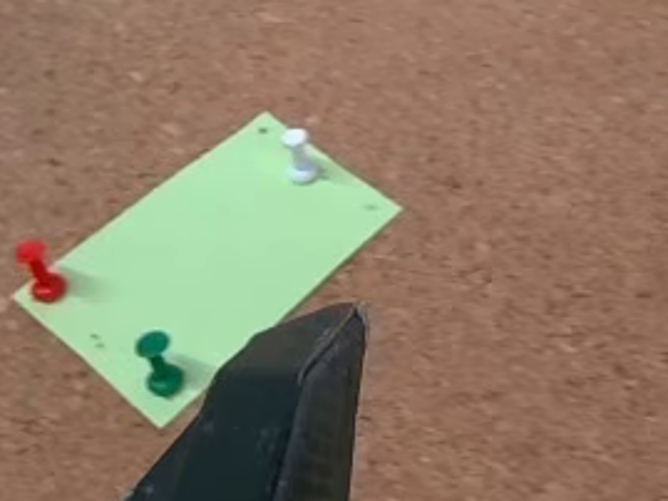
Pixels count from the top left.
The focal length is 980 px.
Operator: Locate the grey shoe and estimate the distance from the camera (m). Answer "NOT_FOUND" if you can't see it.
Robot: NOT_FOUND
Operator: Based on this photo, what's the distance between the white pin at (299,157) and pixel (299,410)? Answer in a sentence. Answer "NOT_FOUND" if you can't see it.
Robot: Going straight from the white pin at (299,157) to pixel (299,410) covers 0.164 metres.
